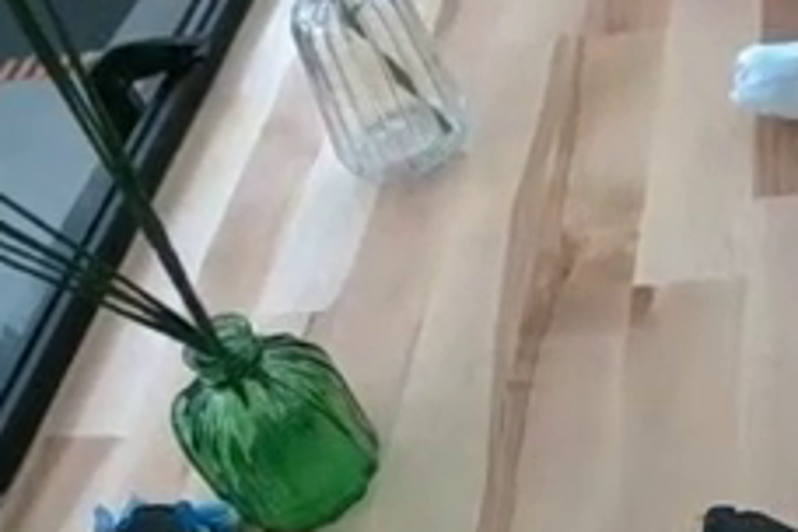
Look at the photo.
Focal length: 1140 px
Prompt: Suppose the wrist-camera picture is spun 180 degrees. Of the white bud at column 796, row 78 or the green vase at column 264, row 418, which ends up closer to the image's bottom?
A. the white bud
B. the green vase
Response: A

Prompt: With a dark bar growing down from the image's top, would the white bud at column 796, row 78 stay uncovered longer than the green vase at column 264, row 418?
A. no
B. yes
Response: A

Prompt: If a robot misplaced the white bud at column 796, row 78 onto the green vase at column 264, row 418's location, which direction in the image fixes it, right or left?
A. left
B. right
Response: B

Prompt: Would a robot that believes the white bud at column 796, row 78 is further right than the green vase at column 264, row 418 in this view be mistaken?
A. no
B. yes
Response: A

